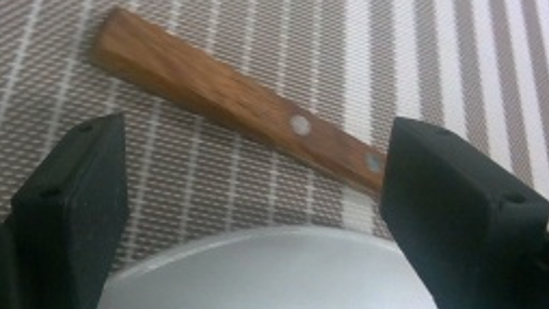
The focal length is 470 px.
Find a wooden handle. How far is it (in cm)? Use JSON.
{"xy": [145, 55], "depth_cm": 12.2}
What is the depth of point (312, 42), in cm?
16.4
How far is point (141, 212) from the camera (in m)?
0.122
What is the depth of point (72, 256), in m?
0.070
